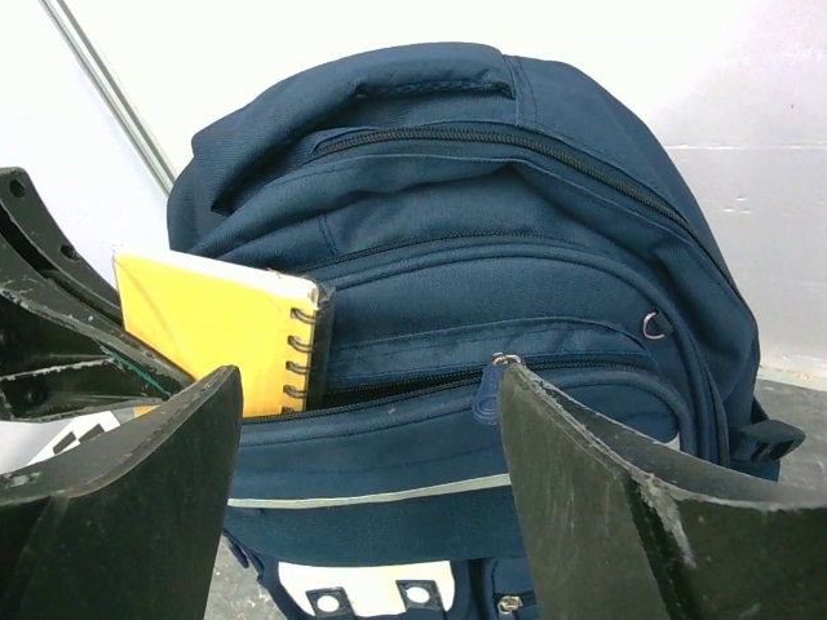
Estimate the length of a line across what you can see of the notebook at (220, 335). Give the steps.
Real size: about 8.6 cm
Edges: (123, 316), (326, 357)
Size in the image = sqrt((326 - 123)^2 + (357 - 316)^2) = 207 px
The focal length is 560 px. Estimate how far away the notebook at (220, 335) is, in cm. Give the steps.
Distance from the camera = focal length * real size / size in the image = 560 * 8.6 / 207 = 23.3 cm
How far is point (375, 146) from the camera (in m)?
0.216
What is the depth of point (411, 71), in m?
0.219
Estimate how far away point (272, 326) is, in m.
0.218
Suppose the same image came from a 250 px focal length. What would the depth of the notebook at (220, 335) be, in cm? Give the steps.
Distance from the camera = focal length * real size / size in the image = 250 * 8.6 / 207 = 10.4 cm
